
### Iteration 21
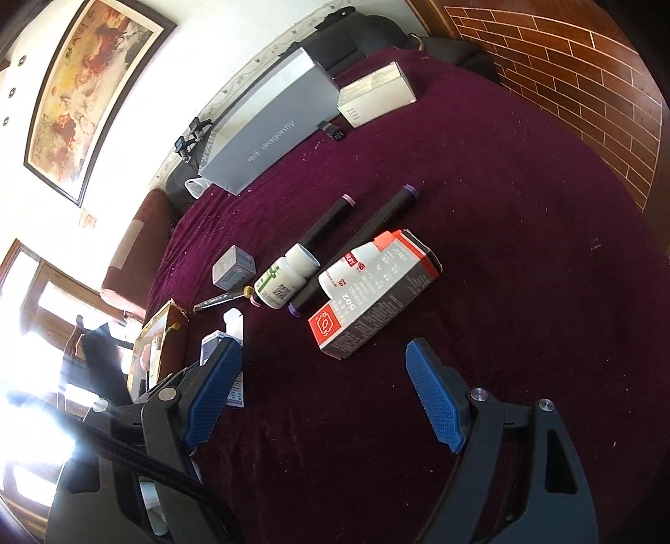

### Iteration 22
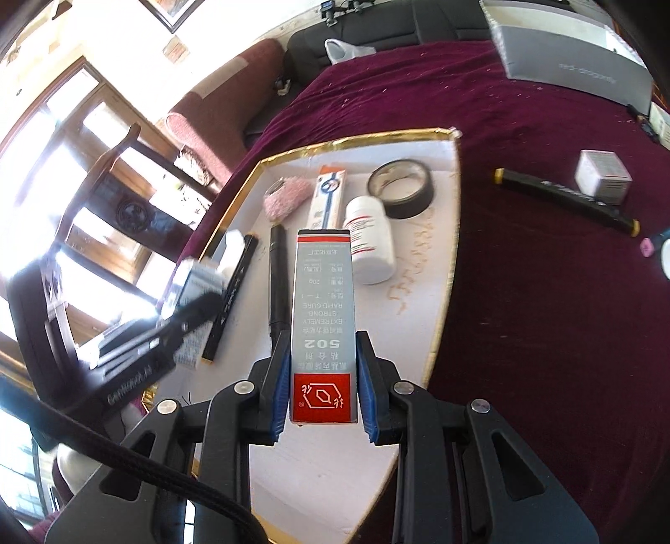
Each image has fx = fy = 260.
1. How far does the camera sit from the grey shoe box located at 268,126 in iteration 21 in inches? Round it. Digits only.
14
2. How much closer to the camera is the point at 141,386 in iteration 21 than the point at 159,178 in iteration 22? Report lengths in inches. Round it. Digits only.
79
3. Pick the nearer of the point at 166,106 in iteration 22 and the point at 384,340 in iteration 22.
point at 384,340 in iteration 22
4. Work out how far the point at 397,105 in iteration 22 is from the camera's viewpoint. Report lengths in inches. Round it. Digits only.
11
